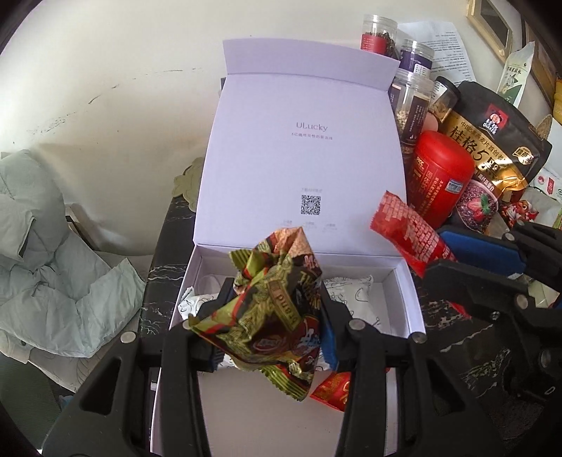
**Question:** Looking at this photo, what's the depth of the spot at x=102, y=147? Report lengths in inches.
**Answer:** 14.1 in

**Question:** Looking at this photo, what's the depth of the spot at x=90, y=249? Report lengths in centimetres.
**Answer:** 49.0 cm

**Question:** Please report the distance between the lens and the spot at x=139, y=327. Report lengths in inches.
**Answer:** 7.6 in

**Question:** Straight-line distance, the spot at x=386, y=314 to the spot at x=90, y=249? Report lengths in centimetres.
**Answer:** 76.0 cm

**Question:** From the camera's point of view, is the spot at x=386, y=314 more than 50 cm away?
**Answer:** No

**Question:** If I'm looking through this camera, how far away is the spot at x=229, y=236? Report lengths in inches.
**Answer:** 8.0 in

